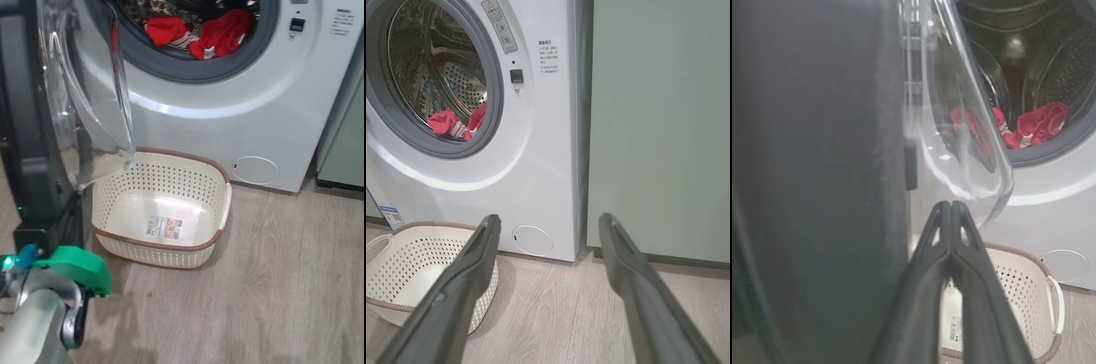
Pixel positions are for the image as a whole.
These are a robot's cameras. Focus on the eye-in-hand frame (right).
the surface at (1044, 257) distance to camera: 61 cm
the surface at (1079, 155) or the surface at (1082, 293) in front: The surface at (1079, 155)
farther from lens, the surface at (1079, 289) or the surface at (1019, 173): The surface at (1079, 289)
distance camera to the surface at (1078, 300): 63 cm
the surface at (1014, 262) camera distance: 58 cm
